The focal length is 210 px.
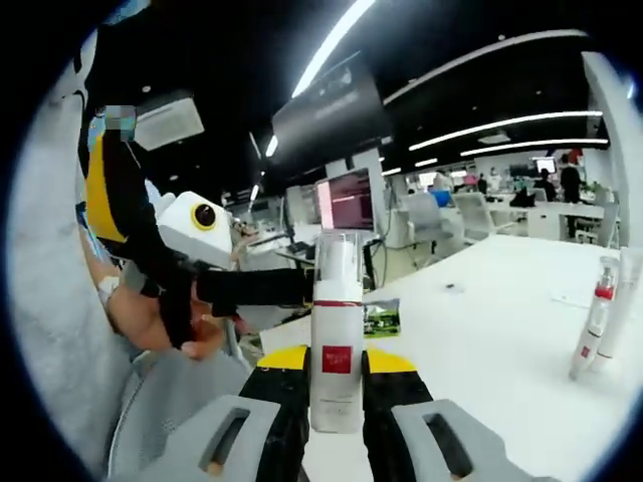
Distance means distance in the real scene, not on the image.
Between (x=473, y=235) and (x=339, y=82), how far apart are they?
182.6cm

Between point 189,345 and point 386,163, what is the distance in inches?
221.53

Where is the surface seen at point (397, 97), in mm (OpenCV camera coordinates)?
(1006, -2512, 2684)

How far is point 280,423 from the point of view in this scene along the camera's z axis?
49 mm

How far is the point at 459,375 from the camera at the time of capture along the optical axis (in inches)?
9.27

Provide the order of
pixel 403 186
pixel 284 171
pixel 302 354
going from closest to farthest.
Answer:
pixel 302 354 → pixel 284 171 → pixel 403 186

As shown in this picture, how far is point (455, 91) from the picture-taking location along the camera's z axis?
2283mm

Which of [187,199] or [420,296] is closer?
[187,199]

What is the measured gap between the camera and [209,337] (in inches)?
6.19

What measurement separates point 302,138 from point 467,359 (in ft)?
2.869

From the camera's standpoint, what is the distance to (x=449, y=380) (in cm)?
23.4

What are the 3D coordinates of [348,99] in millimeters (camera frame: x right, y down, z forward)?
(40, -482, 546)

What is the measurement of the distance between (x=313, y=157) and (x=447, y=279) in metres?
0.634

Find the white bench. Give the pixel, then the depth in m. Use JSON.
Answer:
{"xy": [502, 341], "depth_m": 0.258}

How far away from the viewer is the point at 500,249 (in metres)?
0.682

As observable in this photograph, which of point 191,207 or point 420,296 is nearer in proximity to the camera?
point 191,207

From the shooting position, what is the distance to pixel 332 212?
86.2 centimetres

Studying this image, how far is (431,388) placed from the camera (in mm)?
231
